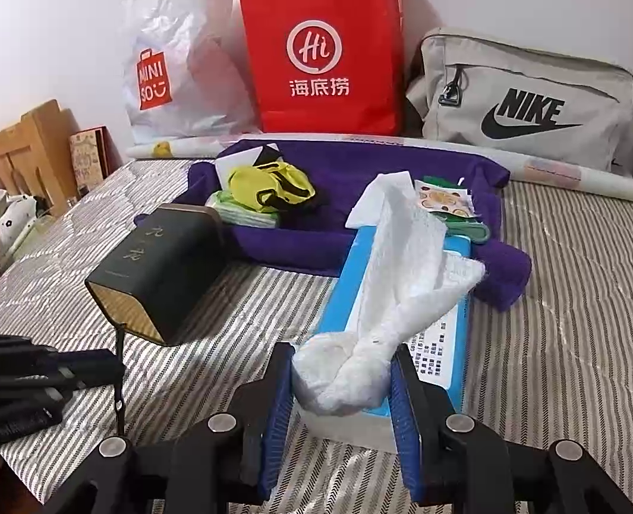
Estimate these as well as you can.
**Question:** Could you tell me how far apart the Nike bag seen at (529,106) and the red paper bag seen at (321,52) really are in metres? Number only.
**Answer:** 0.303

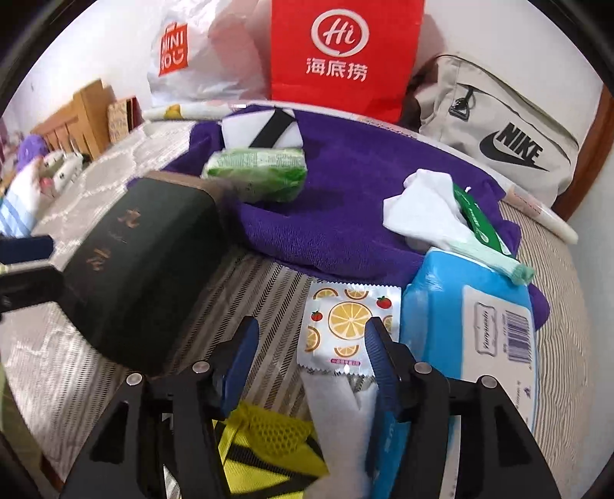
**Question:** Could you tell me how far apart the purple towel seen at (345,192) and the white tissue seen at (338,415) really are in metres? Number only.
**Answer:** 0.193

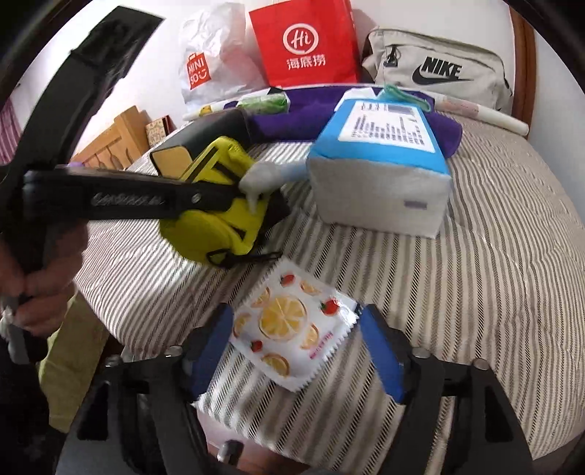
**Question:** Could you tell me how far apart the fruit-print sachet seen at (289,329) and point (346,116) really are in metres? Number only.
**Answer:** 0.169

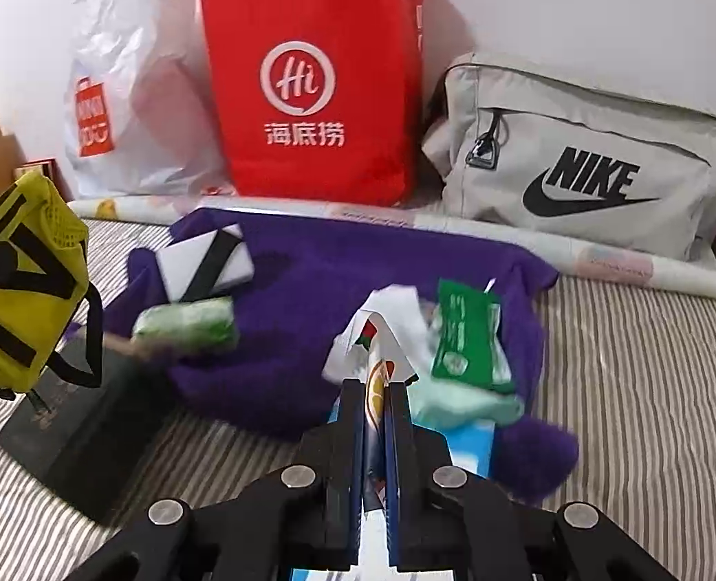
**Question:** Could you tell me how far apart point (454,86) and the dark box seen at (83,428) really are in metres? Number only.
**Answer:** 0.442

